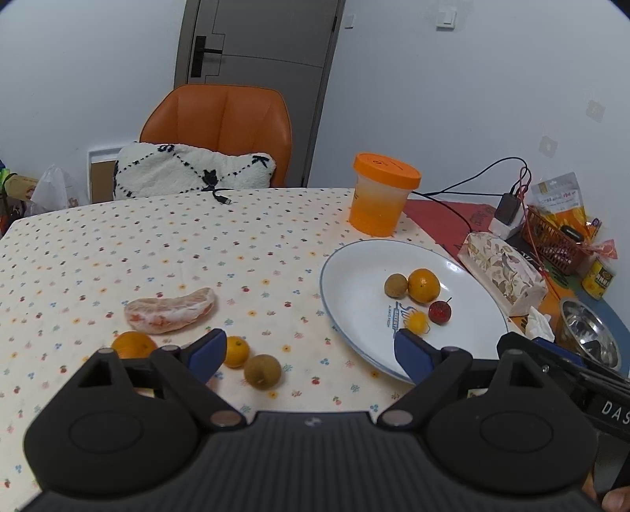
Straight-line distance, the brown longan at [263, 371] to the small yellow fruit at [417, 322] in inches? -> 5.9 in
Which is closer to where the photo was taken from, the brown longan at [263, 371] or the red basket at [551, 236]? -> the brown longan
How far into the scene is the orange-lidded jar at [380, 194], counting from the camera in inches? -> 15.6 in
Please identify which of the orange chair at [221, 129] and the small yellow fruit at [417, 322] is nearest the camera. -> the small yellow fruit
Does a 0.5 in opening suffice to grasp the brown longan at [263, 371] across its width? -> no
